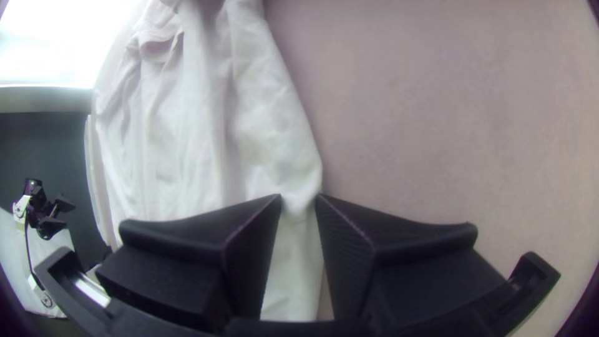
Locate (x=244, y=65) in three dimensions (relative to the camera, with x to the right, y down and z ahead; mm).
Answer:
(-35, -49, 126)

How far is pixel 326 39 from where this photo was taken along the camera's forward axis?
108mm

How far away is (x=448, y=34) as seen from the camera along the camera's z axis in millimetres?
78

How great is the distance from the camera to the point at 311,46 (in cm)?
11.2

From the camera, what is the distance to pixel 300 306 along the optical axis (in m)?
0.111

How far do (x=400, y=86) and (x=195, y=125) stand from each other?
0.446 feet

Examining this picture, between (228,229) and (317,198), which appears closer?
(228,229)

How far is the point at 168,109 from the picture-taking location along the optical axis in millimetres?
167

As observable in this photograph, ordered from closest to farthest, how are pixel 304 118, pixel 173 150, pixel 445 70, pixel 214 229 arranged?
pixel 214 229 → pixel 445 70 → pixel 304 118 → pixel 173 150

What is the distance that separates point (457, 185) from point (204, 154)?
0.504 feet

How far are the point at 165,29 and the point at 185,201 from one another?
0.164 meters

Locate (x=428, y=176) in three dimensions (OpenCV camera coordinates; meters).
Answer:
(0.061, 0.016, 0.088)

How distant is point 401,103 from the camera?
3.65 inches

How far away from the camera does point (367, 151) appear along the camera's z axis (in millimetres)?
102

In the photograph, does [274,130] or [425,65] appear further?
[274,130]

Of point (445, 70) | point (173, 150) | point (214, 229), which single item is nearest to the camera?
point (214, 229)

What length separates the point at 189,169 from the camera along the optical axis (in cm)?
15.1

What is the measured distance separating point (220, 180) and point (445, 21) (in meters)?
0.162

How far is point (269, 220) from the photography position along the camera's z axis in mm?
87

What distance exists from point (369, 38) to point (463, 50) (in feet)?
0.165

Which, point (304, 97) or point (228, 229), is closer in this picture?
point (228, 229)

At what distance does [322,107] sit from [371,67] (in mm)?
33

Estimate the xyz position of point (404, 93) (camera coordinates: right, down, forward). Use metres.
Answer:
(0.049, -0.024, 0.092)
